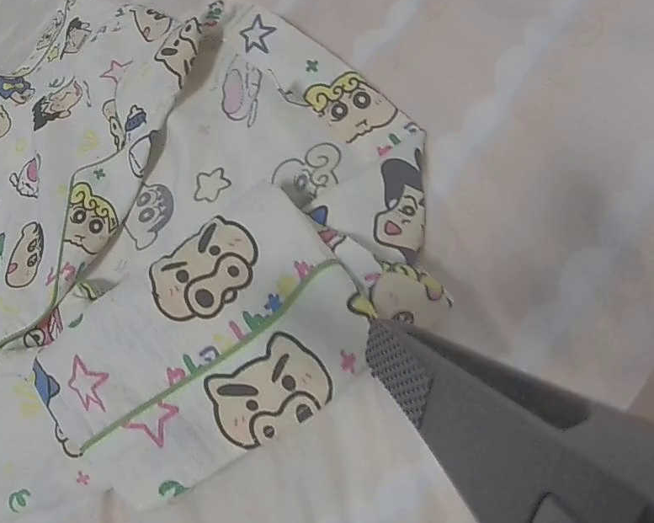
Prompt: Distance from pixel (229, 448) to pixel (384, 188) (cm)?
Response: about 12.6 cm

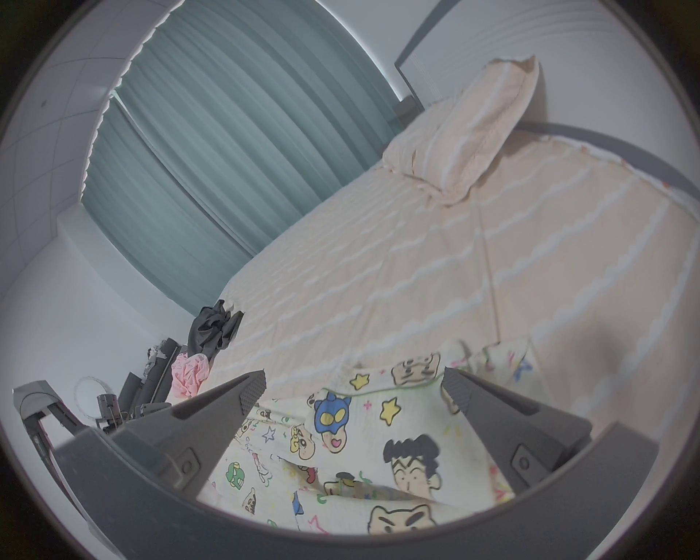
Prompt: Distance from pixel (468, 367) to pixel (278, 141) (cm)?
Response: about 161.0 cm

